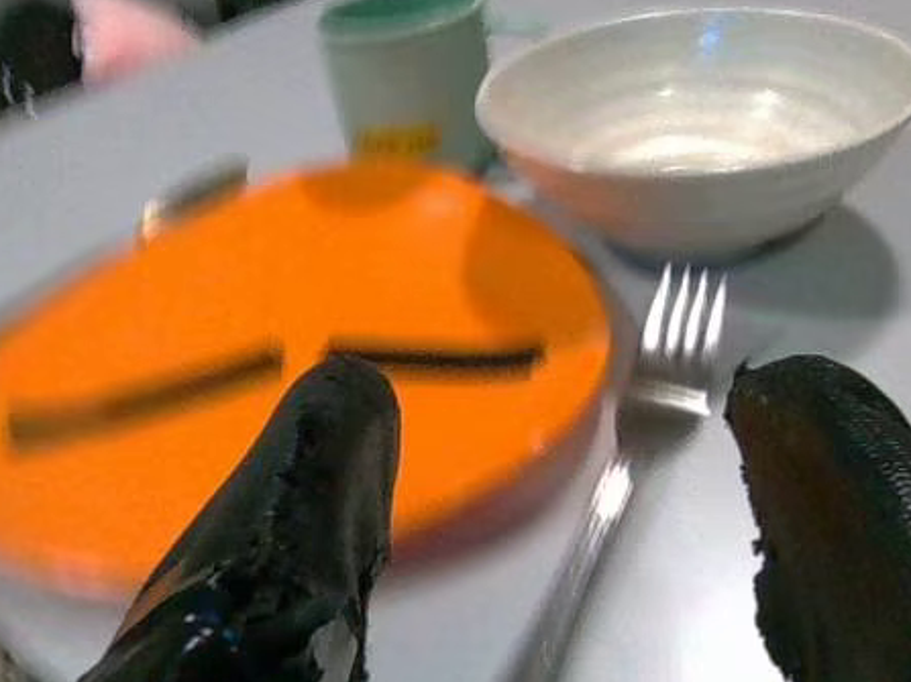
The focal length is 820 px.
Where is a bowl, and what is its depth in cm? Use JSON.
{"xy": [695, 133], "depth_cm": 35.5}
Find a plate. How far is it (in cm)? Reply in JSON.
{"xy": [365, 243], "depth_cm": 35.1}
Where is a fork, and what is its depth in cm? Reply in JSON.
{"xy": [667, 395], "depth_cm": 25.3}
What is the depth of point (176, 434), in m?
0.270
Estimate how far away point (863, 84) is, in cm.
30.8
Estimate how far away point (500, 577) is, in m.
0.209
